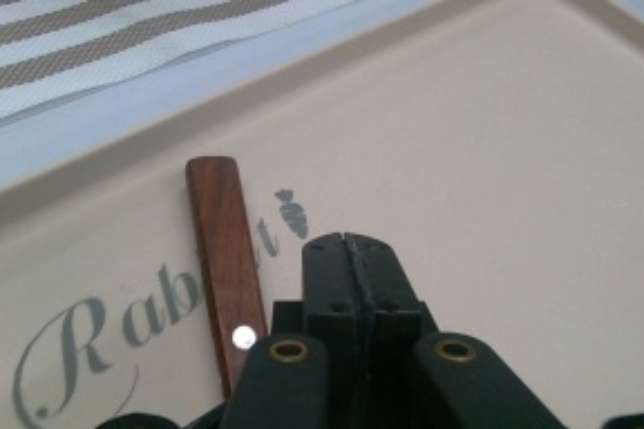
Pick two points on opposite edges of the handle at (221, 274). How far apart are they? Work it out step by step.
Actual size: about 1.5 cm
Endpoints: (202, 278), (255, 269)
Size in pixels = sqrt((255 - 202)^2 + (278 - 269)^2) = 54 px
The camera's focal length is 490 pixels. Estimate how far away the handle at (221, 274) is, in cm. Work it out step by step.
Depth = focal length * actual size / size in pixels = 490 * 1.5 / 54 = 13.6 cm
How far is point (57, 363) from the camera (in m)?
0.121
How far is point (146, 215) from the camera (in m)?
0.148
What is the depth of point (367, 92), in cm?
20.1
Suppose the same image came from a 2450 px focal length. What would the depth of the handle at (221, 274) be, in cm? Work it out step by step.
Depth = focal length * actual size / size in pixels = 2450 * 1.5 / 54 = 68.1 cm
